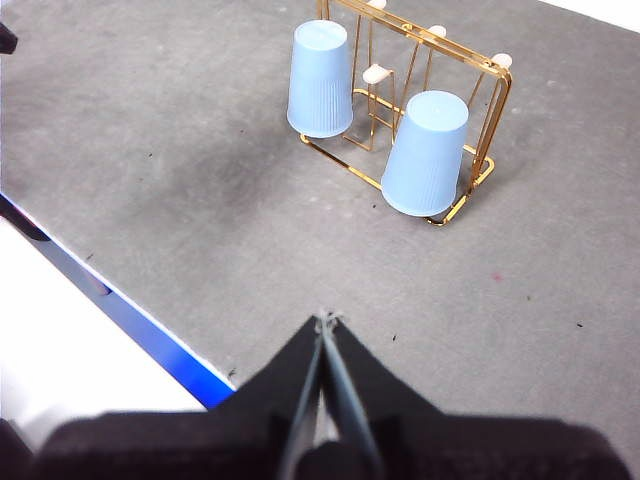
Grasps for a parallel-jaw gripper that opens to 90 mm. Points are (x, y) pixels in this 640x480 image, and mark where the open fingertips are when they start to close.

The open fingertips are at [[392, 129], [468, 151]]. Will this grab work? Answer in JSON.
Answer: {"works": true}

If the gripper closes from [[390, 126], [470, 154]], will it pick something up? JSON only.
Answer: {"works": true}

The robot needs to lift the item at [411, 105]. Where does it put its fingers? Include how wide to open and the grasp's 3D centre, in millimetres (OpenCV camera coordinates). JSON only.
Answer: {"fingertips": [[385, 133], [474, 150]], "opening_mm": 85, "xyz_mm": [96, -92, 428]}

